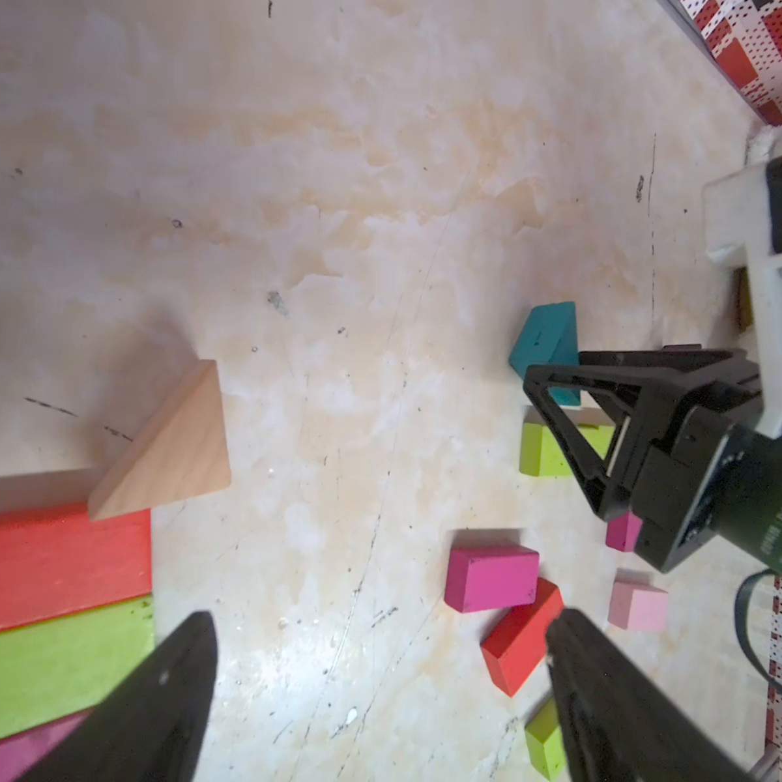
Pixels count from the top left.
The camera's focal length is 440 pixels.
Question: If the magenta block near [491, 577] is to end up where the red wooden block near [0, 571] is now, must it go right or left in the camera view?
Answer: left

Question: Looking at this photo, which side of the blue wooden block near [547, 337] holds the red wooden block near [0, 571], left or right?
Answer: left

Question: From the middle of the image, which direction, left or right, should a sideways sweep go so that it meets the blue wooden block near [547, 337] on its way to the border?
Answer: right

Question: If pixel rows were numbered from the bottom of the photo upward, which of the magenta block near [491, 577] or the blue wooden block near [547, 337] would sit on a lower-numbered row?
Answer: the magenta block

